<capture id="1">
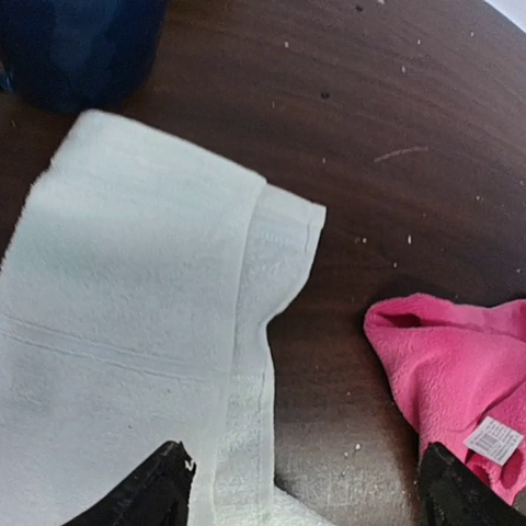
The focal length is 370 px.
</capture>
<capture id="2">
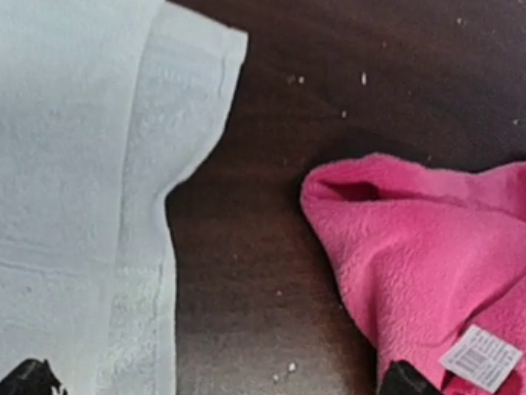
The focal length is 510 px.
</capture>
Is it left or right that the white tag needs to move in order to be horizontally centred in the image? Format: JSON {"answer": "left"}
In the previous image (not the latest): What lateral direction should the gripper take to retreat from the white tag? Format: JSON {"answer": "left"}
